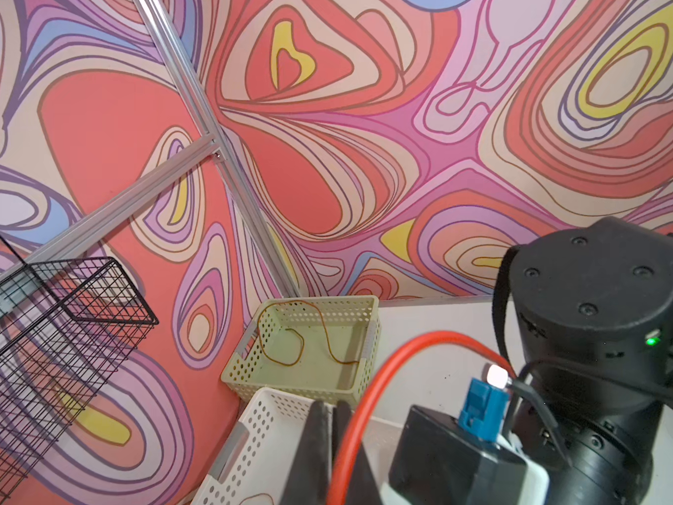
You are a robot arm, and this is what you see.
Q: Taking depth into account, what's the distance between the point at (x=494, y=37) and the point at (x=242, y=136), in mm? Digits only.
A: 491
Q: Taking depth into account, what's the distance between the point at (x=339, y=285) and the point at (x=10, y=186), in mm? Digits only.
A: 659
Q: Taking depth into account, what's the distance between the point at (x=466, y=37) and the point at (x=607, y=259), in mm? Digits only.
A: 465
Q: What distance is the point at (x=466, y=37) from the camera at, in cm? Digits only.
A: 49.3
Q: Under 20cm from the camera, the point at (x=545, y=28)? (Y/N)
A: N
